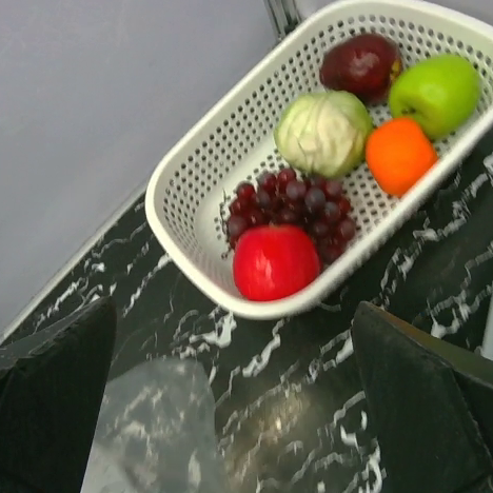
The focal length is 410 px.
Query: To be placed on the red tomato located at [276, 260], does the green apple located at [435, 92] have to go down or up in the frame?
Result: Down
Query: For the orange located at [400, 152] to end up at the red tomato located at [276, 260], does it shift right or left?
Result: Left
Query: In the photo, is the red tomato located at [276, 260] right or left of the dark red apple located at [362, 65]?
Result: Left
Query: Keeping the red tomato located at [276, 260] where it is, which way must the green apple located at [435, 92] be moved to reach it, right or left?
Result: Left
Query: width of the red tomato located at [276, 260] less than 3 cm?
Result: No
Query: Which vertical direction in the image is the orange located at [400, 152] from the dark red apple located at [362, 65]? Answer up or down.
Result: Down
